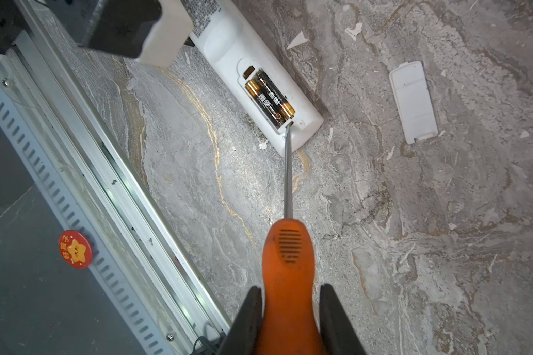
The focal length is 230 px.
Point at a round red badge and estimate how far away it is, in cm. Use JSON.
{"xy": [74, 244], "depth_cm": 28.3}
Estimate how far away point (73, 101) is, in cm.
26.4
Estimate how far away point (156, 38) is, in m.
0.112
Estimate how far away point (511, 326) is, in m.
0.202
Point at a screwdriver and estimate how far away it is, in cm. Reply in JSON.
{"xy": [290, 349], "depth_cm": 6.8}
